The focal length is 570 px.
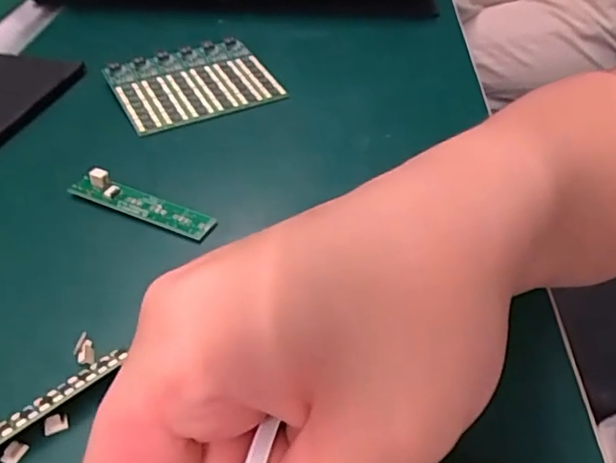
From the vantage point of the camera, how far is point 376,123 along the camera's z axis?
371mm

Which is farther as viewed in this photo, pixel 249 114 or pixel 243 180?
pixel 249 114

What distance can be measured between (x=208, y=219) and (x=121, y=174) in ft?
0.212

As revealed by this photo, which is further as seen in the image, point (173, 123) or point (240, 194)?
point (173, 123)

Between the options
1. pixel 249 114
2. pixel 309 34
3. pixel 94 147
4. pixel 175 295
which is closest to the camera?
pixel 175 295

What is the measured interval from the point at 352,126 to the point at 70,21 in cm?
28.7

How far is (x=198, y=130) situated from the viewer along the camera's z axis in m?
0.360

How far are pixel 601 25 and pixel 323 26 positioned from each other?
21.85 inches

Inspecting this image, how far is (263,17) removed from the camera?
0.494 m

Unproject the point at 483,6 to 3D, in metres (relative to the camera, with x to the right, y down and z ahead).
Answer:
(0.285, -0.366, 0.934)

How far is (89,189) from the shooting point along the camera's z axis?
1.002 feet

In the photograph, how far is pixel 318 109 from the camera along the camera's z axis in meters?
0.381

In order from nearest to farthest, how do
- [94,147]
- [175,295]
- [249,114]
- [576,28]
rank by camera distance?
[175,295], [94,147], [249,114], [576,28]

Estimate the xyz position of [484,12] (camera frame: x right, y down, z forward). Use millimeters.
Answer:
(288, -357, 935)

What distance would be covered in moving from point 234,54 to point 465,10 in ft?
2.109

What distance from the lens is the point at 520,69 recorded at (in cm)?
89.8

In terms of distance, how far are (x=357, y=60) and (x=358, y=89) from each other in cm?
4.9

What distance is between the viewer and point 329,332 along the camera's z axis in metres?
0.107

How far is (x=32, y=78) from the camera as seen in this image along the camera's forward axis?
424 millimetres

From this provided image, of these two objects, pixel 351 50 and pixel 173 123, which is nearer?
pixel 173 123

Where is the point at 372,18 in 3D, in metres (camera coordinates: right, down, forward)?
(0.055, -0.181, 0.490)

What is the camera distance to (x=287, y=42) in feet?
1.482

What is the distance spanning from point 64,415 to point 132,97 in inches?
9.07
